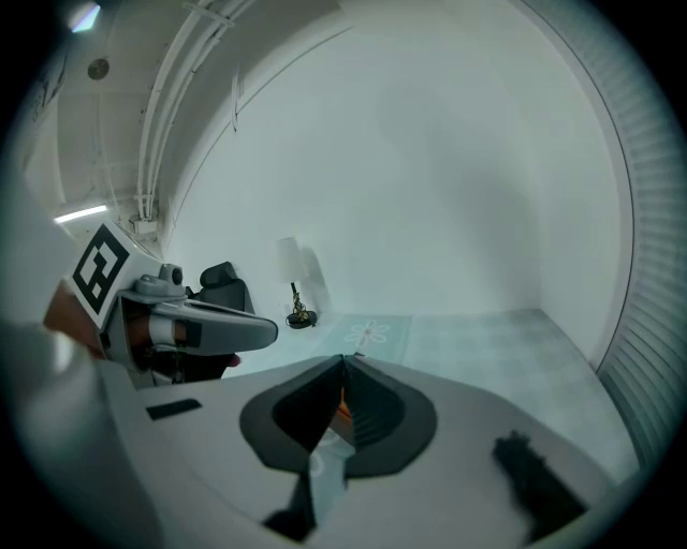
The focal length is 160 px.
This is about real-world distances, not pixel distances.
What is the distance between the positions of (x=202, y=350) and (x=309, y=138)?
0.790m

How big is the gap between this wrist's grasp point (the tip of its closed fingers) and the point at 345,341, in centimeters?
44.4

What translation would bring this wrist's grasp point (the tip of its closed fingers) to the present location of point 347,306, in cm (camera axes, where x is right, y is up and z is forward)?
(1.8, -8.6, 59.6)

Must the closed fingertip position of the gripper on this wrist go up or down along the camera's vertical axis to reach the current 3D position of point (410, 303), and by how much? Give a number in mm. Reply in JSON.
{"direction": "down", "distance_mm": 56}

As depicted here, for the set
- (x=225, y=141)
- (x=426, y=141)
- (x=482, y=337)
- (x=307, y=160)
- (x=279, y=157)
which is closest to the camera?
(x=482, y=337)

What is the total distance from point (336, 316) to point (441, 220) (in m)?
0.556

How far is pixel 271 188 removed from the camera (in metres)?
0.724

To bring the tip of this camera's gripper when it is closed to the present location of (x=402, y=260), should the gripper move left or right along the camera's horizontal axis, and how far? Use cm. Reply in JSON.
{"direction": "right", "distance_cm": 20.6}

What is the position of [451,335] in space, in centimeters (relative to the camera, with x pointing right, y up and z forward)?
(31.4, -17.9, 41.1)

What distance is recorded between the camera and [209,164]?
97.9 centimetres

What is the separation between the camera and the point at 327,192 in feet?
1.961

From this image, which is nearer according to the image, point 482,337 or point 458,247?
point 482,337

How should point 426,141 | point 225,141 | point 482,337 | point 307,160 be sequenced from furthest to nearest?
point 225,141 > point 307,160 > point 426,141 > point 482,337

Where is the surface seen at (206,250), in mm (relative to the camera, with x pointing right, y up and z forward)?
(-1373, 241, 1321)

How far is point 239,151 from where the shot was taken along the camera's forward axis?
772 millimetres

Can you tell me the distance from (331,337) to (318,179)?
616 millimetres

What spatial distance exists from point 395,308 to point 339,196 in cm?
47.8

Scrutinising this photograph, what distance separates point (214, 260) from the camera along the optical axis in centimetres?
126.8

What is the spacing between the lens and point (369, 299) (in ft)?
2.108

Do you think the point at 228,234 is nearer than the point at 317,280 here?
No

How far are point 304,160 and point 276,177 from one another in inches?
7.31

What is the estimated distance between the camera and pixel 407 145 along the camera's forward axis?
0.425 m

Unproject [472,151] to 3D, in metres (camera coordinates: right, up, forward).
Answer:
(0.385, 0.370, 0.340)

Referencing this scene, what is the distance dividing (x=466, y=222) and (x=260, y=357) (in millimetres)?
813

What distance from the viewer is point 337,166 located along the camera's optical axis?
1.806ft

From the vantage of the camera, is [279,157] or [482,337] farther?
[279,157]

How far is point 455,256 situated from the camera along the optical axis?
0.457m
